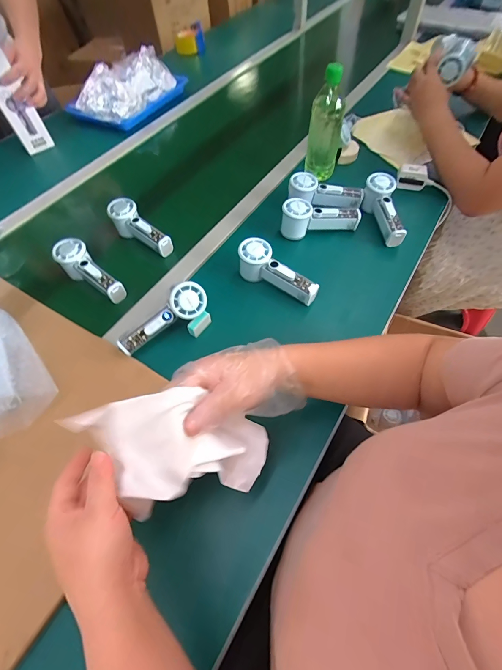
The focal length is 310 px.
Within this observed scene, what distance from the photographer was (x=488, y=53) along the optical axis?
0.972m

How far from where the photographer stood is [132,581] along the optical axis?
0.249m

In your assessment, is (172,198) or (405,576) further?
(172,198)

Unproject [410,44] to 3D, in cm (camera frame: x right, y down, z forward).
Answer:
(56.4, -102.3, 110.2)

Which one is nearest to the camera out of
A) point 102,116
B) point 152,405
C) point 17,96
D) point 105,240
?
point 152,405

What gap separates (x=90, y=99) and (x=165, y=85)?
0.732 feet

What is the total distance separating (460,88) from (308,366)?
0.935 m

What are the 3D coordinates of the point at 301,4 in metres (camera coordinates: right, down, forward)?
(0.193, -1.249, 1.183)

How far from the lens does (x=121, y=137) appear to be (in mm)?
909

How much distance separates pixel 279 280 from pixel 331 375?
0.226m

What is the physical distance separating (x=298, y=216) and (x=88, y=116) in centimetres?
74.0

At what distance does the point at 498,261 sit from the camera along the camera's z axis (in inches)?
29.37

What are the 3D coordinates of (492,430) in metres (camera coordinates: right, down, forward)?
(0.171, 0.067, 0.221)

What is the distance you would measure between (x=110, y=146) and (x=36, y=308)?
24.03 inches

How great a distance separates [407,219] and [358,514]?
680mm

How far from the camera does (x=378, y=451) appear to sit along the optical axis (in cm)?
27.9

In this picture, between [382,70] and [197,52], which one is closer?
[382,70]

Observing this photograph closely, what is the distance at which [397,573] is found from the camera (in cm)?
20.0

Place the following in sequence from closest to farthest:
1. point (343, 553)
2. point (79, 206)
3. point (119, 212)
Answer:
point (343, 553) → point (119, 212) → point (79, 206)

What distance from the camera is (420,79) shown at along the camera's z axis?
0.705 meters

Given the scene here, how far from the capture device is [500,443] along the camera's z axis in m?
0.210

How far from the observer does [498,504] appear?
190mm
